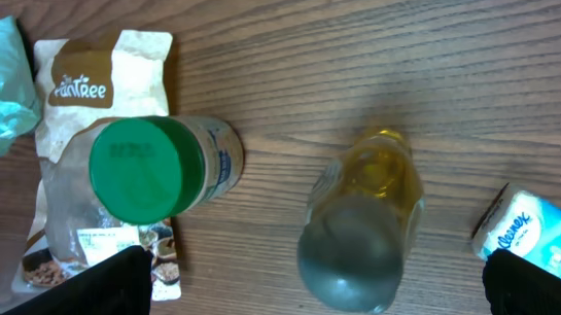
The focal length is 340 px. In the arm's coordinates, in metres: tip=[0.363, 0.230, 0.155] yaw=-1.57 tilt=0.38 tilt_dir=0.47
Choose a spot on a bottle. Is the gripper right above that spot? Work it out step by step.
Bottle: at (366, 205)
Where the gripper would land: (325, 266)
Offset right in the image ≈ 0.011 m
Offset up in the image ≈ 0.016 m
Image right, in the arm's axes = (cos(yaw), sin(yaw)) = (cos(-1.57), sin(-1.57)) = (0.001, -1.000)
Image up, in the arm's axes = (-sin(yaw), cos(yaw)) = (1.000, 0.001)
Move = offset right * image right + offset up * image up = 0.011 * (0.001, -1.000) + 0.016 * (1.000, 0.001) = (0.016, -0.011) m
Goal = tip + move = (0.363, 0.230) + (0.016, -0.011) = (0.379, 0.219) m
Distance to move = sqrt(0.016^2 + (-0.011)^2) = 0.019 m
Lined up (within 0.02 m)? 0.019 < 0.02, so yes
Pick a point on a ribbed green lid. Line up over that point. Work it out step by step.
Ribbed green lid: at (147, 167)
Where the gripper would land: (325, 266)
Offset right in the image ≈ -0.123 m
Offset up in the image ≈ 0.011 m
Image right, in the arm's axes = (cos(yaw), sin(yaw)) = (cos(-1.57), sin(-1.57)) = (0.001, -1.000)
Image up, in the arm's axes = (-sin(yaw), cos(yaw)) = (1.000, 0.001)
Move = offset right * image right + offset up * image up = -0.123 * (0.001, -1.000) + 0.011 * (1.000, 0.001) = (0.011, 0.123) m
Goal = tip + move = (0.363, 0.230) + (0.011, 0.123) = (0.374, 0.353) m
Distance to move = sqrt(0.011^2 + 0.123^2) = 0.123 m
Lined up before moving (within 0.02 m)? 0.123 >= 0.02, so no
